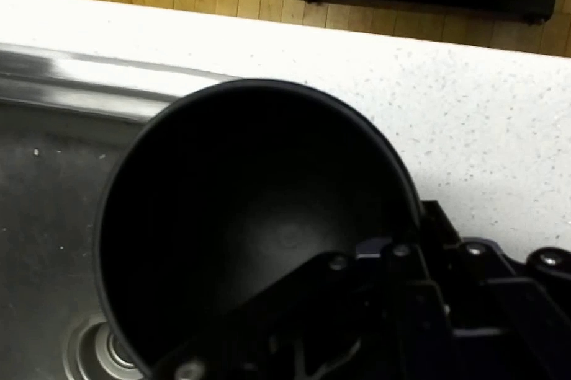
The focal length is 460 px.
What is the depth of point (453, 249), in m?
0.130
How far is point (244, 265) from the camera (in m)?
0.203
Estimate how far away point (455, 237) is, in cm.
13.8
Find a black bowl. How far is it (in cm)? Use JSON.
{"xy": [261, 180], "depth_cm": 19.8}
